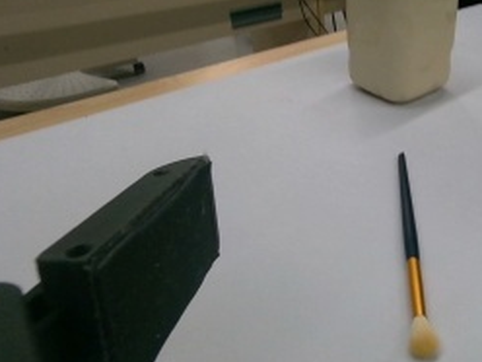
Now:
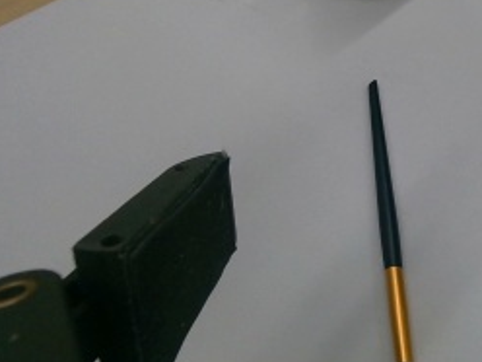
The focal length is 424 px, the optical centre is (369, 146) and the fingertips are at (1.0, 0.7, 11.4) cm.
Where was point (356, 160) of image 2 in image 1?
[386, 199]
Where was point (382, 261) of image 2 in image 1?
[404, 258]
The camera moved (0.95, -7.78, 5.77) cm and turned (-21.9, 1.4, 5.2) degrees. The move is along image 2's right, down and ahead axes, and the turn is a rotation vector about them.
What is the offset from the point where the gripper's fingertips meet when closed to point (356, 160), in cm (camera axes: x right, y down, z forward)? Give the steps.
Same point in image 1: (386, 199)
Lens distortion: small
Corrected for the turn = (386, 199) rotated by (21.9, -1.4, -5.2) degrees = (373, 33)
Shift in y = 33 - 160 = -127 px
Pixels from centre = 33 - 146 = -113 px
Depth = (focal length * move down - pixels from centre * move ahead) / shift = (424 * (-7.78) - (-113) * 5.77) / (-127) = (-3298.72 - (-652.01)) / (-127) = -2646.71 / (-127) = 20.8 cm
Right of the camera = (x - centre x) * depth / focal length = (356 - 369) * 20.8 / 424 = -0.6 cm
Down from the camera = (y - centre y) * depth / focal length = (160 - 146) * 20.8 / 424 = 0.7 cm
From the fingertips = (right, down, depth) - fingertips = (-0.6, 0.7, 20.8) - (1.0, 0.7, 11.4) = (-1.6, 0.0, 9.4) cm
Between the fingers? no
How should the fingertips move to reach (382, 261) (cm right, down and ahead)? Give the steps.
Same point in image 1: (404, 258)
Lens distortion: small
Corrected for the turn = (404, 258) rotated by (21.9, -1.4, -5.2) degrees = (395, 90)
Shift in y = 90 - 261 = -171 px
Pixels from centre = 90 - 146 = -56 px
Depth = (focal length * move down - pixels from centre * move ahead) / shift = (424 * (-7.78) - (-56) * 5.77) / (-171) = (-3298.72 - (-323.12)) / (-171) = -2975.6 / (-171) = 17.4 cm
Right of the camera = (x - centre x) * depth / focal length = (382 - 369) * 17.4 / 424 = 0.5 cm
Down from the camera = (y - centre y) * depth / focal length = (261 - 146) * 17.4 / 424 = 4.7 cm
From the fingertips = (right, down, depth) - fingertips = (0.5, 4.7, 17.4) - (1.0, 0.7, 11.4) = (-0.5, 4.0, 6.0) cm
Between the fingers? no
